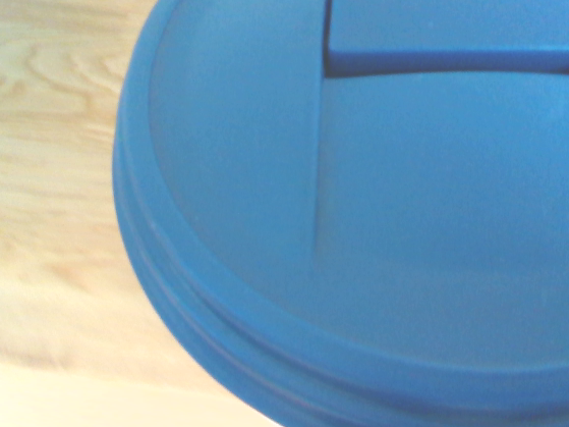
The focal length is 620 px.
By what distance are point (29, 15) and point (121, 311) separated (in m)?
0.246

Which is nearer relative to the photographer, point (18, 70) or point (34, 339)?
point (34, 339)

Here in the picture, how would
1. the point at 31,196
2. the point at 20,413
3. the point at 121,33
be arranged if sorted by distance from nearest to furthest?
the point at 20,413
the point at 31,196
the point at 121,33

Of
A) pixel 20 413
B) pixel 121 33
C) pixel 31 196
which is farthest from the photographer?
pixel 121 33

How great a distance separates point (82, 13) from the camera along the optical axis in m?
0.463

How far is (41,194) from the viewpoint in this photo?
15.61 inches

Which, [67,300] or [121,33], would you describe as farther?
[121,33]

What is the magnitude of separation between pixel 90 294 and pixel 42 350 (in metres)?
0.040

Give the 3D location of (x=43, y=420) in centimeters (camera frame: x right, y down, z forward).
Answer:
(-13.0, 11.1, 33.6)

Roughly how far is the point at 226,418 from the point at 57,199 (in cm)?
17.5

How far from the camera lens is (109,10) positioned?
46.5cm

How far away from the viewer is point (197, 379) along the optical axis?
347 mm

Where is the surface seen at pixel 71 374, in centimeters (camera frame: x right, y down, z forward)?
(-11.9, 9.0, 34.7)

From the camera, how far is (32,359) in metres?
0.350

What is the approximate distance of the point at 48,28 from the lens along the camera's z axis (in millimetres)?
457

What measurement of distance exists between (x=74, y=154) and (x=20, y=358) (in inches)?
5.30

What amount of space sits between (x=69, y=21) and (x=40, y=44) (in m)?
0.028

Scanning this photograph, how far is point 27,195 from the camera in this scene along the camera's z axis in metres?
0.397

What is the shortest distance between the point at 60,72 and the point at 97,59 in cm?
2.7

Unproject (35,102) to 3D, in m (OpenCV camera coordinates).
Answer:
(-0.172, -0.077, 0.428)

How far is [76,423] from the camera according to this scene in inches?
13.19

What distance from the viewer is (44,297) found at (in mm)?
367

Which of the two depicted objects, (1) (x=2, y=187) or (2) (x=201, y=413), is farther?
(1) (x=2, y=187)
